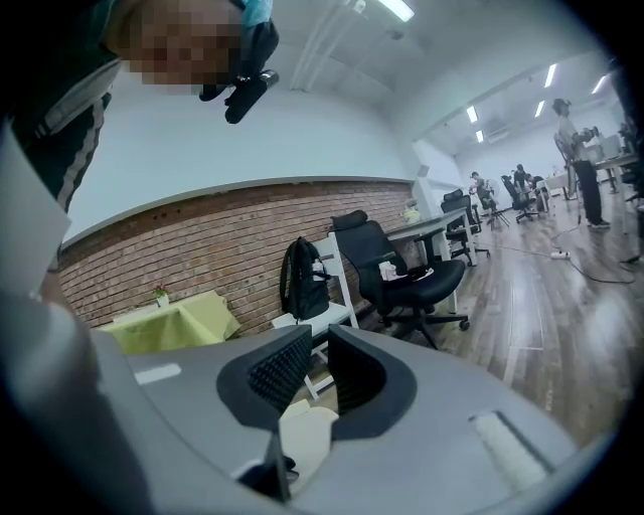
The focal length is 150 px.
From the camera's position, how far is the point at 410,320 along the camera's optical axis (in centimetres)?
90.2

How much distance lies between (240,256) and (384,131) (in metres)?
2.81

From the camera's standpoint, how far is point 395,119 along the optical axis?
2022 mm

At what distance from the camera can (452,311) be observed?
913mm

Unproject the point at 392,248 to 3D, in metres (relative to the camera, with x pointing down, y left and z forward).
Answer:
(-0.028, -0.571, 1.188)

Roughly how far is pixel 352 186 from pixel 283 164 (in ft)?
2.73

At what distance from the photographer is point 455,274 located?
2.093 feet

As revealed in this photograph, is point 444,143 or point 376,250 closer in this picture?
point 376,250

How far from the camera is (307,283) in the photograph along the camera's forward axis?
0.88 m

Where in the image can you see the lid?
(302, 433)

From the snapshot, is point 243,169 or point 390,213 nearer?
point 243,169

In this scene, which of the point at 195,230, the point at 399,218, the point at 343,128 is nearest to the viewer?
the point at 195,230

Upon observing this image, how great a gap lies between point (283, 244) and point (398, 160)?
2232 millimetres

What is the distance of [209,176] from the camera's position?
0.84 meters

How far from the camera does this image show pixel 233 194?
1032 mm

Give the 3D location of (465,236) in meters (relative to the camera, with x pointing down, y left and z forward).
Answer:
(-0.207, -1.894, 1.591)

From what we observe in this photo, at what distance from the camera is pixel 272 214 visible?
1.16m

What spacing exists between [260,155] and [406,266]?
146.6 cm
